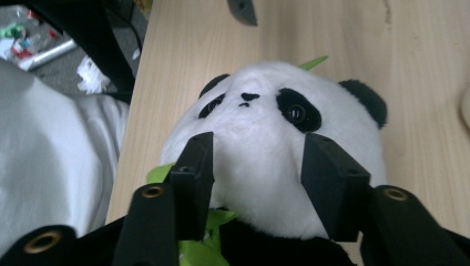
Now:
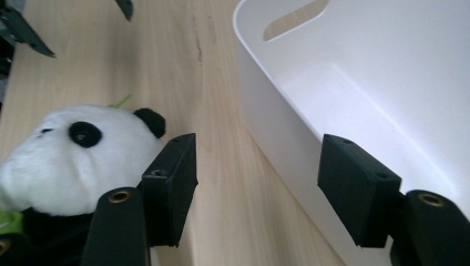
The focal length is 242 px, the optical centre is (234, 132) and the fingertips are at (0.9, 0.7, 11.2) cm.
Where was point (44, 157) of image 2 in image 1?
[263, 143]
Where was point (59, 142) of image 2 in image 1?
[275, 119]
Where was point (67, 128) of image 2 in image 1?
[275, 96]
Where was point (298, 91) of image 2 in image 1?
out of view
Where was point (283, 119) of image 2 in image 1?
out of view
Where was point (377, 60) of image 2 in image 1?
out of view
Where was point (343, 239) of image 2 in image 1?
out of view
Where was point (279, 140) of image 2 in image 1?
out of view
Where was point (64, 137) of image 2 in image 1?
[277, 112]
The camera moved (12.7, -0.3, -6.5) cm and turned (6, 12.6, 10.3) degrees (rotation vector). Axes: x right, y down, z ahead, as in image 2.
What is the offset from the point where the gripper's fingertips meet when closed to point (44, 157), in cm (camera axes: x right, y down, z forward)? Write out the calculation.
Match in image 1: (263, 143)
Lens distortion: small
With the camera's turn undone = (263, 143) rotated by (-6, -12.6, -10.3) degrees = (214, 168)
Parallax in x = 214 − 44 = 170 px
Pixels from centre = 214 − 234 = -20 px
Depth = (focal length × move right − pixels from centre × move ahead) ÷ parallax = (242 × 12.7 − (-20) × (-6.5)) ÷ 170 = (3073.4 − 130) ÷ 170 = 2943.4 ÷ 170 = 17.3 cm
Right of the camera ≈ -13.8 cm
Down from the camera ≈ 1.8 cm
Offset = (right, down, depth) − fingertips = (-13.8, 1.8, 17.3) − (0.9, 0.7, 11.2) = (-14.7, 1.1, 6.1) cm
Would closing now pinch that exact spot? no
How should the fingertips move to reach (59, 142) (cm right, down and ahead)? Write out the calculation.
Match in image 1: (275, 119)
Lens distortion: small
With the camera's turn undone = (275, 119) rotated by (-6, -12.6, -10.3) degrees = (221, 142)
Parallax in x = 221 − 59 = 162 px
Pixels from centre = 221 − 234 = -13 px
Depth = (focal length × move right − pixels from centre × move ahead) ÷ parallax = (242 × 12.7 − (-13) × (-6.5)) ÷ 162 = (3073.4 − 84.5) ÷ 162 = 2988.9 ÷ 162 = 18.4 cm
Right of the camera ≈ -13.5 cm
Down from the camera ≈ 0.7 cm
Offset = (right, down, depth) − fingertips = (-13.5, 0.7, 18.4) − (0.9, 0.7, 11.2) = (-14.4, 0.0, 7.2) cm
Would closing now pinch that exact spot? no
